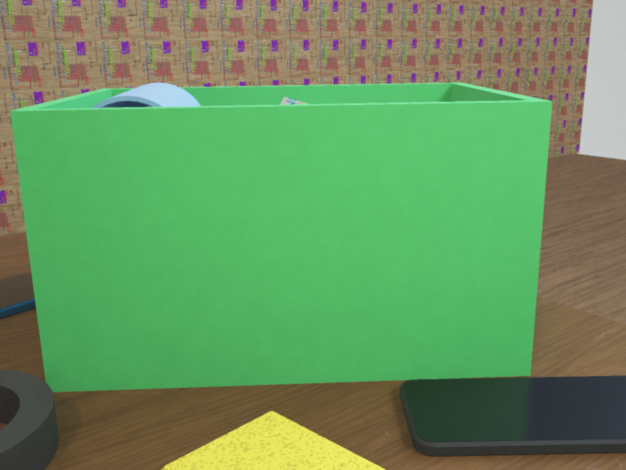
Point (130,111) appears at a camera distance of 14.7 in.
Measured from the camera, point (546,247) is 109.3 in away.
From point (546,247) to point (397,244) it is 100.1 in.
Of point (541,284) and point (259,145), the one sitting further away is point (541,284).
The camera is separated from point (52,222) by 15.3 in.
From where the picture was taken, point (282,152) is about 15.1 in away.
